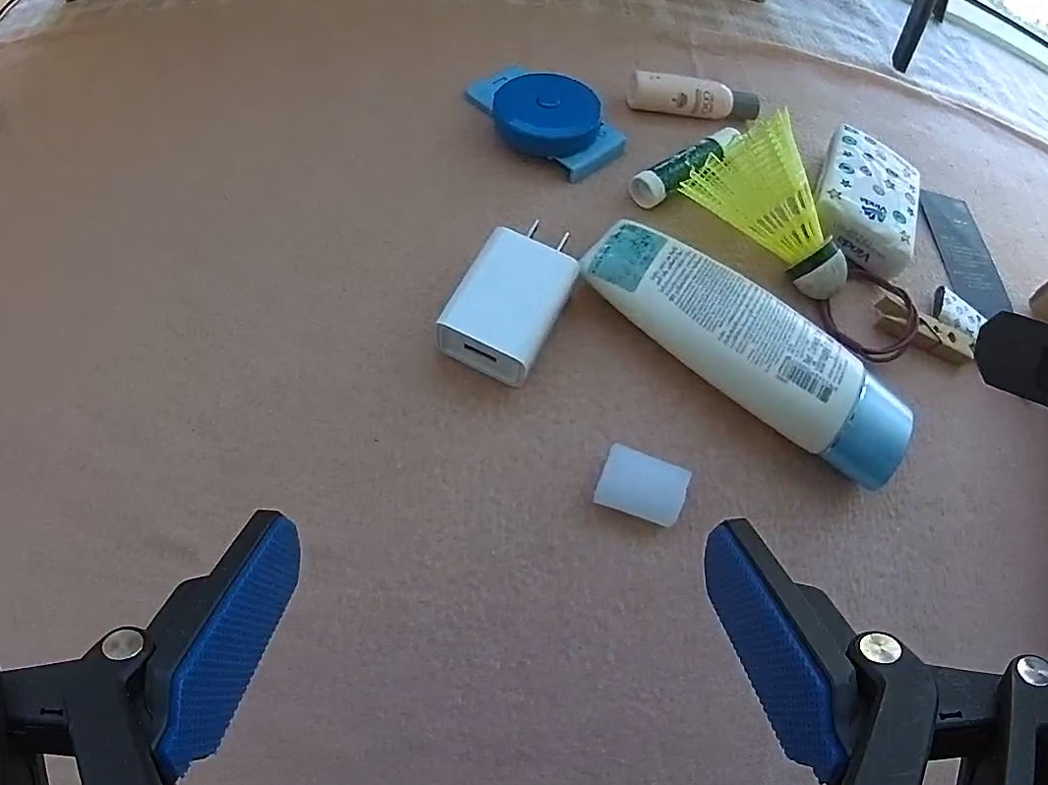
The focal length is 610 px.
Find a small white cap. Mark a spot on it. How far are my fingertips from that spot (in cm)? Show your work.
Where the fingertips would meet: at (501, 513), depth ≈ 13.1 cm
Small white cap: at (643, 485), depth ≈ 19.1 cm
Ahead = object depth - fingertip depth = 19.1 - 13.1 = 6.0 cm
Right of the fingertips ≈ 4.6 cm
Down from the fingertips ≈ 0.8 cm
Straight-line distance = √(ahead² + right² + down²) = √(6.0² + 4.6² + 0.8²) = 7.6 cm
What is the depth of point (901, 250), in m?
0.231
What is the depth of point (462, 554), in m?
0.188
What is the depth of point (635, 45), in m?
0.316
